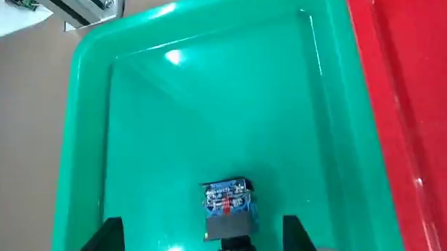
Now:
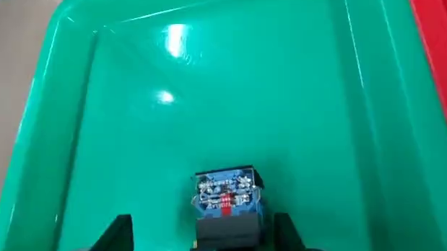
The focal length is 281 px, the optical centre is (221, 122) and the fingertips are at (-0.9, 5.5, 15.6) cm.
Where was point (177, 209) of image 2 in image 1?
[189, 207]
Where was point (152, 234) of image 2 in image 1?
[171, 228]
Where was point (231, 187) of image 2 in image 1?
[229, 193]
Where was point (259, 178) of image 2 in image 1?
[249, 184]
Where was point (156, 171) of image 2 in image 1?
[171, 178]
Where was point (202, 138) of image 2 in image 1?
[205, 152]
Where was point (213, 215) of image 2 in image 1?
[217, 214]
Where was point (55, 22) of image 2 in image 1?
[77, 59]
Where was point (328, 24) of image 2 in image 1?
[299, 51]
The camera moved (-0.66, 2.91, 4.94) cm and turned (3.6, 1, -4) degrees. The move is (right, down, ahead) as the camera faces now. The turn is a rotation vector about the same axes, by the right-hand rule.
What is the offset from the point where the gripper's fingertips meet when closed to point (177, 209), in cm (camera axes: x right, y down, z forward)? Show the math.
Same point in image 1: (189, 207)
Lens distortion: small, but there's too little parallax to triangulate reliably
Depth: about 17.9 cm
Right of the camera = (x - centre x) * depth / focal length = (177 - 221) * 17.9 / 281 = -2.8 cm
Down from the camera = (y - centre y) * depth / focal length = (209 - 122) * 17.9 / 281 = 5.5 cm
Offset = (right, down, depth) - fingertips = (-2.8, 5.5, 17.9) - (-0.9, 5.5, 15.6) = (-1.9, 0.0, 2.3) cm
Between the fingers? no
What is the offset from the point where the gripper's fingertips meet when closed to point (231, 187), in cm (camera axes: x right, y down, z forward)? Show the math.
Same point in image 1: (229, 193)
Lens distortion: small
Without the rotation = (229, 193) rotated by (-3.6, -1, 4) degrees = (219, 212)
Parallax in y = 212 - 187 = 25 px
Pixels from centre = 212 - 122 = 90 px
Depth = (focal length * move down - pixels from centre * move ahead) / parallax = (281 * 2.91 - 90 * 4.94) / 25 = (817.71 - 444.6) / 25 = 373.11 / 25 = 14.9 cm
Right of the camera = (x - centre x) * depth / focal length = (231 - 221) * 14.9 / 281 = 0.5 cm
Down from the camera = (y - centre y) * depth / focal length = (187 - 122) * 14.9 / 281 = 3.4 cm
Offset = (right, down, depth) - fingertips = (0.5, 3.4, 14.9) - (-0.9, 5.5, 15.6) = (1.4, -2.1, -0.7) cm
Between the fingers? no
